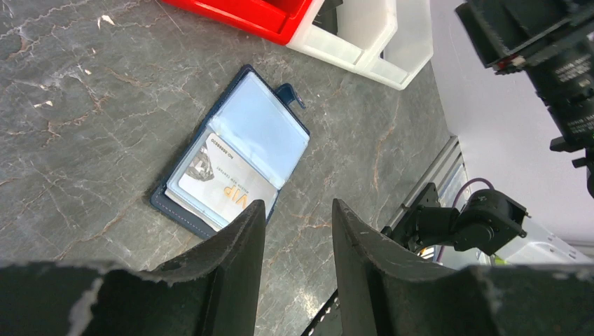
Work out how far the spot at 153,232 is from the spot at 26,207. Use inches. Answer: About 2.9 inches, straight-line.
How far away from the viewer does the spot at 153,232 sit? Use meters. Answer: Maybe 0.223 meters.
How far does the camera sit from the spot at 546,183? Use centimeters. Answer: Approximately 64.7 centimeters.
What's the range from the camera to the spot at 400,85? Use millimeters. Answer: It's 453 millimeters away.
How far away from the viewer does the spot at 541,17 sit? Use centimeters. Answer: 25.9 centimeters or so.
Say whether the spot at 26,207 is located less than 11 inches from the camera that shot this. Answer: yes
